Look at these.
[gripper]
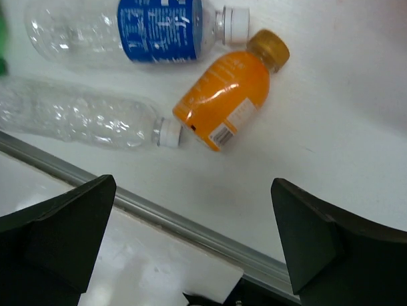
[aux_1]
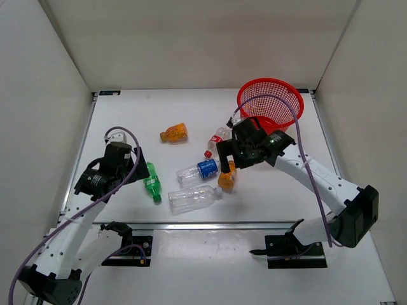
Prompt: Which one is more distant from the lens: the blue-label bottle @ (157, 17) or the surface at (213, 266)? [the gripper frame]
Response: the surface at (213, 266)

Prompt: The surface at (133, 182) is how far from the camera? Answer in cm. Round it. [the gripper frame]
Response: approx. 35 cm

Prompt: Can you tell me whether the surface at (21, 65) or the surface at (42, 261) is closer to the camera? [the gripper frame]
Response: the surface at (42, 261)

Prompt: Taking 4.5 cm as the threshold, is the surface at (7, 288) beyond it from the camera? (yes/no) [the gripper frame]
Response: yes

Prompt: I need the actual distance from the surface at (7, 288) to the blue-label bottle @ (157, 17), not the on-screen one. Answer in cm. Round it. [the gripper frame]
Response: approx. 21 cm

